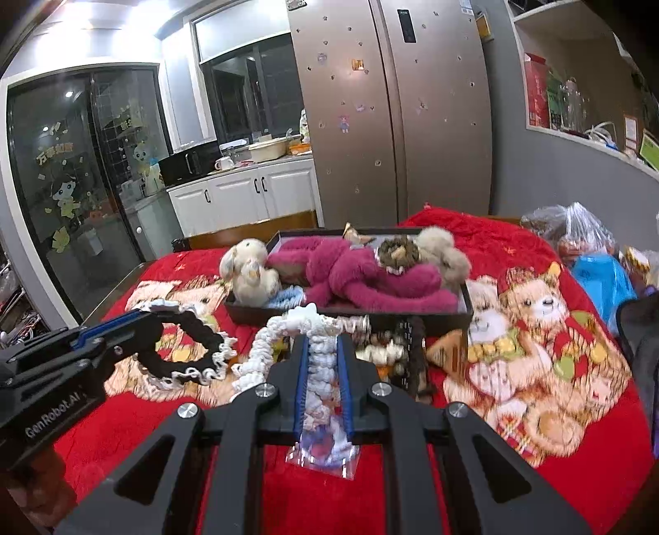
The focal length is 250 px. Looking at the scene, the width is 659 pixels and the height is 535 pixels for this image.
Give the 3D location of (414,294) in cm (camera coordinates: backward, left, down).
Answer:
(-28.7, -11.0, 2.4)

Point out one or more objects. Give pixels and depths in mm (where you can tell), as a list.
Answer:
- white knitted scrunchie (283, 330): 141 mm
- clear packet (326, 449)

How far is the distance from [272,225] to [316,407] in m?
0.611

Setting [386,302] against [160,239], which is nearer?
[386,302]

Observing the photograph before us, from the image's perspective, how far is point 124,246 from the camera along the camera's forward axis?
153.0 centimetres

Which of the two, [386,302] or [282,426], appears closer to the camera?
[282,426]

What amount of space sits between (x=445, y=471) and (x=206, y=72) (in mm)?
2651

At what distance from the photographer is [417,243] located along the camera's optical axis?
1.071 feet

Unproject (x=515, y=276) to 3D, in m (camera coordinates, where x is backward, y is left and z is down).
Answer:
(-0.307, -0.296, 0.003)

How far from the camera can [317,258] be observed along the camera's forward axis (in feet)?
1.102

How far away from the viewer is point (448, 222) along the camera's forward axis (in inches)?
17.71

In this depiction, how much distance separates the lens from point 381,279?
310mm

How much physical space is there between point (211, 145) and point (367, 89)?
1.413m

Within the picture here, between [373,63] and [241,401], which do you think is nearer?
[241,401]

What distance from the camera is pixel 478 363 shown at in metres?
0.224

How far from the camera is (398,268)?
30.0 cm

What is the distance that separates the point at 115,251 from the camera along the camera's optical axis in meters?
1.449

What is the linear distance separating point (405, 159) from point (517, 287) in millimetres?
961
